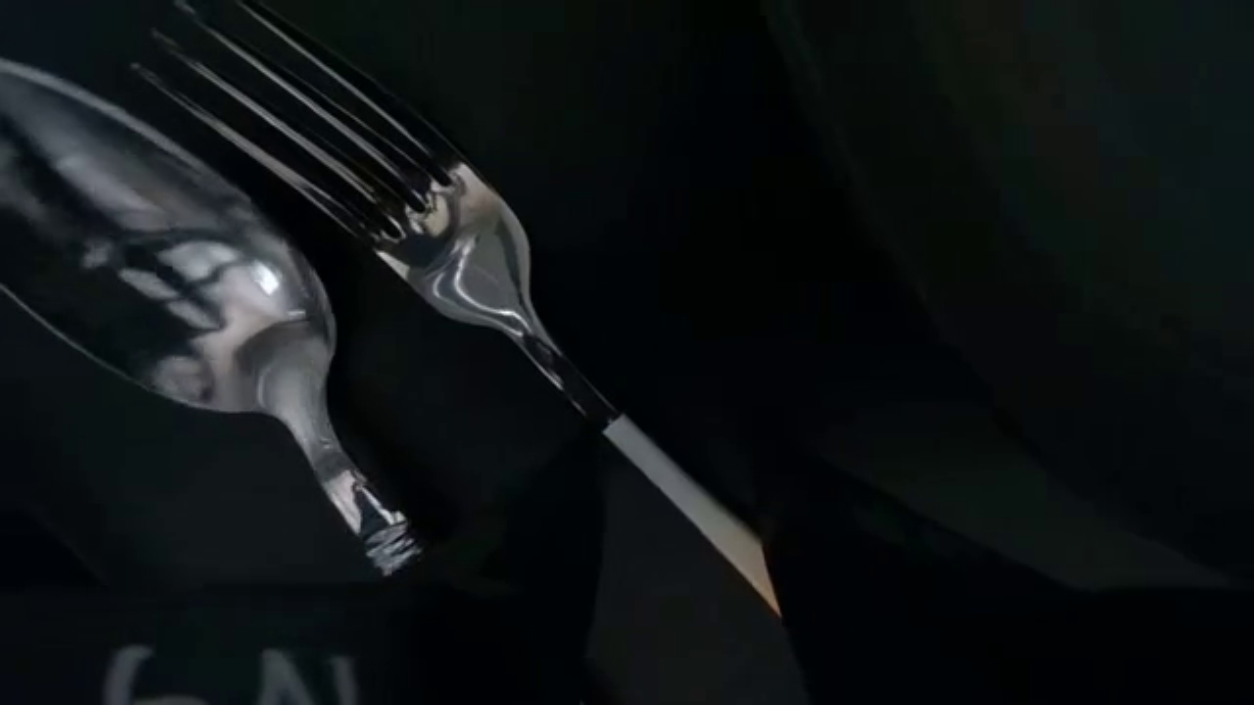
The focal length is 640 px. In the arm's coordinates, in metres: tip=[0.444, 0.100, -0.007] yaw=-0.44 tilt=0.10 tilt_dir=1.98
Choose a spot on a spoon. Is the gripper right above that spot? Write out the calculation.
Spoon: at (167, 265)
Spot straight below the gripper: (690, 469)
Gap right in the picture ≈ -0.080 m
Gap up in the picture ≈ 0.036 m
Picture right, in the arm's axes = (cos(yaw), sin(yaw)) = (cos(-0.44), sin(-0.44)) = (0.905, -0.426)
Picture up, in the arm's axes = (-sin(yaw), cos(yaw)) = (0.426, 0.905)
Move = gap right × picture right + gap up × picture up = -0.080 × (0.905, -0.426) + 0.036 × (0.426, 0.905) = (-0.057, 0.067) m
Goal = tip + move = (0.444, 0.100) + (-0.057, 0.067) = (0.387, 0.167) m
Distance to move = √((-0.057)² + 0.067²) = 0.088 m
Lined up (within 0.02 m)? 0.088 ≥ 0.02, so no
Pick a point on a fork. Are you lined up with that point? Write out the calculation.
Fork: at (441, 226)
Spot straight below the gripper: (690, 469)
Gap right in the picture ≈ -0.037 m
Gap up in the picture ≈ 0.042 m
Picture right, in the arm's axes = (cos(yaw), sin(yaw)) = (cos(-0.44), sin(-0.44)) = (0.905, -0.426)
Picture up, in the arm's axes = (-sin(yaw), cos(yaw)) = (0.426, 0.905)
Move = gap right × picture right + gap up × picture up = -0.037 × (0.905, -0.426) + 0.042 × (0.426, 0.905) = (-0.016, 0.054) m
Goal = tip + move = (0.444, 0.100) + (-0.016, 0.054) = (0.428, 0.154) m
Distance to move = √((-0.016)² + 0.054²) = 0.056 m
Lined up (within 0.02 m)? 0.056 ≥ 0.02, so no
